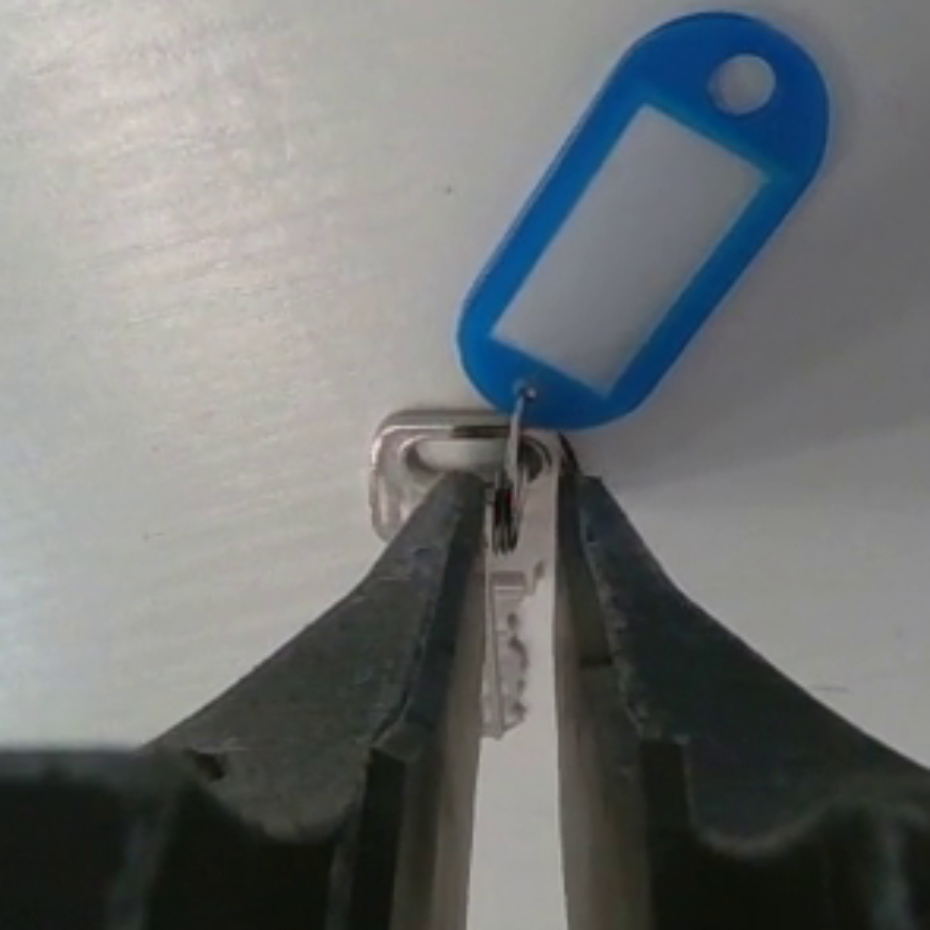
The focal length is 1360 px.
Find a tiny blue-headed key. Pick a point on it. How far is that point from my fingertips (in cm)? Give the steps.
Where the fingertips would meet: at (514, 497), depth ~ 14.9 cm
Tiny blue-headed key: at (691, 159), depth ~ 13.1 cm
Forward = object depth - fingertip depth = 13.1 - 14.9 = -1.8 cm
Right of the fingertips ~ 1.7 cm
Down from the fingertips ~ -3.5 cm
Total distance = sqrt(forward**2 + right**2 + down**2) = sqrt((-1.8)**2 + 1.7**2 + (-3.5)**2) = 4.3 cm
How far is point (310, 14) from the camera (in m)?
0.123
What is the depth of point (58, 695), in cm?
17.6
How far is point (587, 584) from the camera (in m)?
0.108
